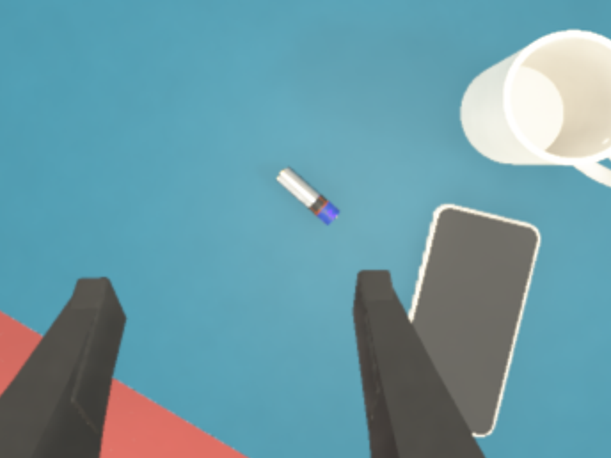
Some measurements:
Depth to the battery @ 308,196, please. (in centimetres) Reply in plain English. Looking through the camera, the battery @ 308,196 is about 35.8 cm away.
I'd like the distance from the camera to the mug @ 560,107. (in centimetres) Reply in plain English. Seen from the camera, the mug @ 560,107 lies at a depth of 35.2 cm.
Work out how far the phone @ 473,304 is from the camera's viewpoint. (in centimetres) Reply in plain English. The distance between the lens and the phone @ 473,304 is 37.0 cm.
How far would I have to move to get from the mug @ 560,107 to the battery @ 308,196 in a straight line, in centimetres? Reply in plain English. The vector from the mug @ 560,107 to the battery @ 308,196 has a length of 18.9 cm.
How far into the scene is point 565,394, counting from the camera, in centimetres? Reply in plain English. From where the picture was taken, point 565,394 is about 38.5 cm away.
Which is farther away in this picture, point 587,398 or point 137,410? Reply in plain English. Of point 587,398 and point 137,410, the one sitting further away is point 137,410.
how far away is point 148,91 from the camera in this shot
(in centimetres) Reply in plain English. From the lens, point 148,91 is about 36.5 cm away.
